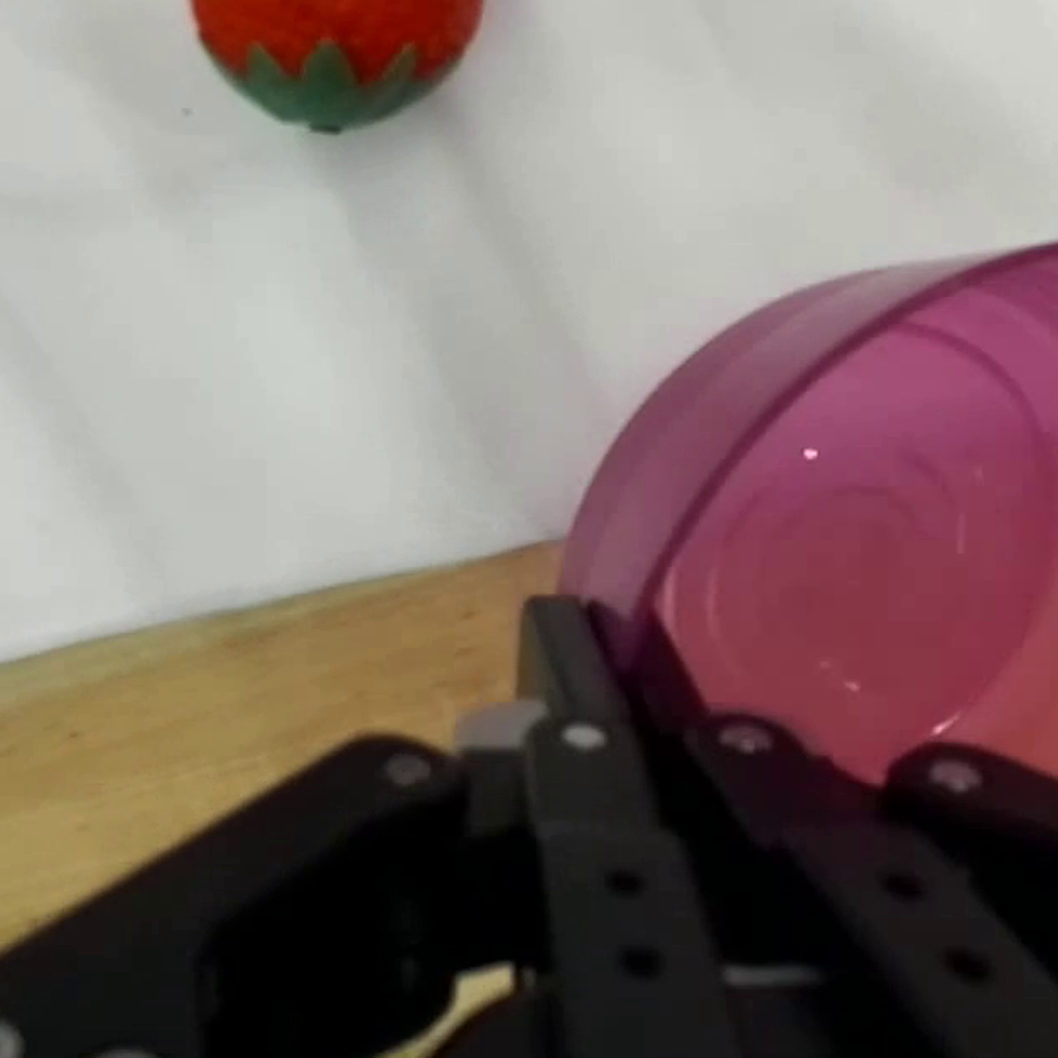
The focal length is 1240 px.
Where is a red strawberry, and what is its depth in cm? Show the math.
Pixel: (333, 24)
Edges: (201, 38), (471, 38)
Size in the image = 471 - 201 = 270 px
Real size ≈ 4.2 cm
Depth = focal length × real size / size in the image = 1240 × 4.2 / 270 = 19.3 cm
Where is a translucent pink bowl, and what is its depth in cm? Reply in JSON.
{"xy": [1001, 513], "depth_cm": 20.3}
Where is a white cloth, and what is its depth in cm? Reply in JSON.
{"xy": [100, 356], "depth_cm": 24.4}
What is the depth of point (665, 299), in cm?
23.5
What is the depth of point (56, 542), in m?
0.259
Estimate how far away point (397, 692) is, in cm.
28.0
